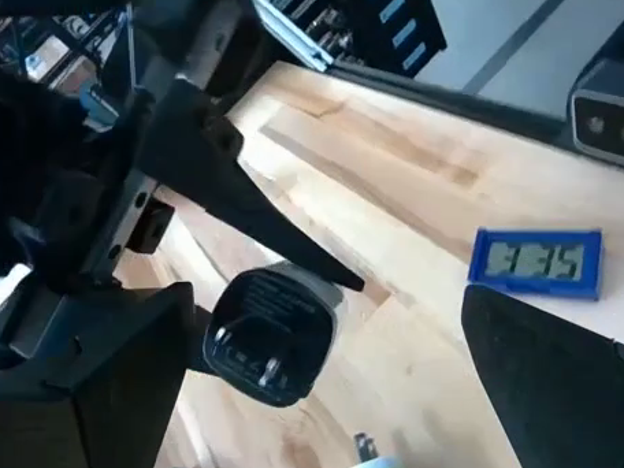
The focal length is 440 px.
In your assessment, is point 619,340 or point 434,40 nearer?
point 619,340

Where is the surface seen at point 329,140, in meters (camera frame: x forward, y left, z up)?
(0.425, -0.016, 0.090)

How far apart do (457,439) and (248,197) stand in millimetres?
177

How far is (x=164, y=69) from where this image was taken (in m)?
0.144

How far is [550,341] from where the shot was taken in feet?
0.253

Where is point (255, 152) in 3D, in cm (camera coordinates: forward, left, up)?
(48.8, 6.3, 9.0)

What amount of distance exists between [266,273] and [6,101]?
83 millimetres

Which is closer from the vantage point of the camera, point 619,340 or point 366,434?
point 619,340

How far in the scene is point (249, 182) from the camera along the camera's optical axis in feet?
0.444

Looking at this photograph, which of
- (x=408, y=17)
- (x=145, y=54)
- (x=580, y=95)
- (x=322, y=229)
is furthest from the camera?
(x=408, y=17)

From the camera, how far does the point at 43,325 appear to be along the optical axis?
5.05 inches

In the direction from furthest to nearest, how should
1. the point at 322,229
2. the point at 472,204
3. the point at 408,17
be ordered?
the point at 408,17
the point at 322,229
the point at 472,204

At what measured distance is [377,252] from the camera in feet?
1.056

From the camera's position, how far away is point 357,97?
0.438 meters

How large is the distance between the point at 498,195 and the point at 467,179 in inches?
1.06

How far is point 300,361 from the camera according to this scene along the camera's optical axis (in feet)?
0.347

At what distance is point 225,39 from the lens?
0.497ft

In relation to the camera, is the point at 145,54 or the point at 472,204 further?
the point at 472,204

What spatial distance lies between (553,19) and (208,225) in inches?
61.66

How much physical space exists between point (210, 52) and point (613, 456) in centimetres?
14.7

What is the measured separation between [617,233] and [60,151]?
26.4cm

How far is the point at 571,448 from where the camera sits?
0.073 metres

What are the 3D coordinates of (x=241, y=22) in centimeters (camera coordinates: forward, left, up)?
(15.8, 2.5, 7.6)
